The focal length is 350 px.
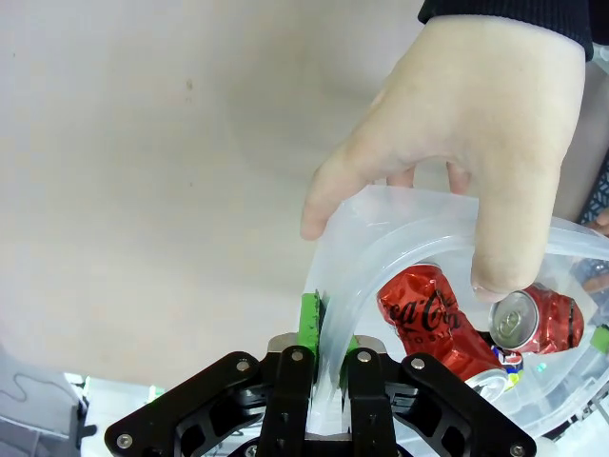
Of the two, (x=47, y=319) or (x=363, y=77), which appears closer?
(x=363, y=77)

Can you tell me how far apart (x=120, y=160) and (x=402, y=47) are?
27.8 cm

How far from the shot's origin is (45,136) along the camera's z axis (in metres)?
0.255

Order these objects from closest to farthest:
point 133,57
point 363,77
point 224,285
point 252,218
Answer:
point 133,57, point 363,77, point 252,218, point 224,285

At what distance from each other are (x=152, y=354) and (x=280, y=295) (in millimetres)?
202

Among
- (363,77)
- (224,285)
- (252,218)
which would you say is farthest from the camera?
(224,285)

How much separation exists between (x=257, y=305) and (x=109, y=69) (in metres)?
0.296

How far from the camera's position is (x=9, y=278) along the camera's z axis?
0.323 meters

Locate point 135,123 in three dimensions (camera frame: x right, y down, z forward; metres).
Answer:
(-0.150, -0.098, 0.270)

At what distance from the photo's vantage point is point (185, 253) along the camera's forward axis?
1.137ft

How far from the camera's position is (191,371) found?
0.447 metres

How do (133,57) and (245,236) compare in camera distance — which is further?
(245,236)

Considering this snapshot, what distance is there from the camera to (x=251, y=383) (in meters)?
0.100

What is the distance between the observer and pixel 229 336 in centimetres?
41.8

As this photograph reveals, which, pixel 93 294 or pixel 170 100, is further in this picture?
pixel 93 294

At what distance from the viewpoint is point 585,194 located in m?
0.396

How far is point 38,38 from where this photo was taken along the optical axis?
206 millimetres

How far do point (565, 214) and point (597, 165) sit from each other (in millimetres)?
94

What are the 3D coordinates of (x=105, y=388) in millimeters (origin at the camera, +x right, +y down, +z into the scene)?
(-372, 290, 524)

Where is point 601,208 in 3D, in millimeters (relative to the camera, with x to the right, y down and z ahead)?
(437, -38, 370)

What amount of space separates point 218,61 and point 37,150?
0.200 meters

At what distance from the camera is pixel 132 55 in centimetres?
23.9

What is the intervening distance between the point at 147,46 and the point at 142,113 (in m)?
0.060
